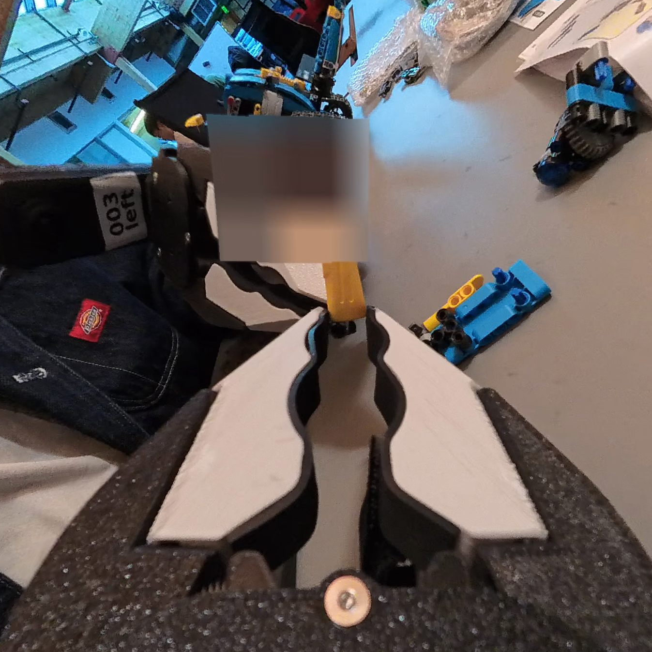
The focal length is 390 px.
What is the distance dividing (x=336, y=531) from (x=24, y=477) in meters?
0.244

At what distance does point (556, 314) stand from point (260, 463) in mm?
152

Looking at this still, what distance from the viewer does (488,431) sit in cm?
7.9

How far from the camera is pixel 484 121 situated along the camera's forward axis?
1.021 feet

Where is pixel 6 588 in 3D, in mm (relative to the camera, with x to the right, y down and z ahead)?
(-205, 172, 256)

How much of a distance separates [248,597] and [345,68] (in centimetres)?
101.3

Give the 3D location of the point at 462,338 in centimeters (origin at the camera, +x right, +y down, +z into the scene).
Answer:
(6.6, 0.7, 18.2)

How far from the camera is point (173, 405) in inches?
15.25

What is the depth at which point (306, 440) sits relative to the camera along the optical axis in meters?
0.080

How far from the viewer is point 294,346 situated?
0.111 metres

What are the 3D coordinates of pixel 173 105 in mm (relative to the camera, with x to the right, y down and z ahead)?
(-445, -644, 1245)

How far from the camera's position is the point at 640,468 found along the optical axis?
0.374 feet

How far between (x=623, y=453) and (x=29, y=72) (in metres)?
7.244

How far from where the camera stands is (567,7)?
31.1 cm

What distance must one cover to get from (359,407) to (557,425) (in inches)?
4.53

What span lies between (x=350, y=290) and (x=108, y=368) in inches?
11.79

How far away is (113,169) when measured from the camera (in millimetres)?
234

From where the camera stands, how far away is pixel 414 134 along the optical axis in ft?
1.330
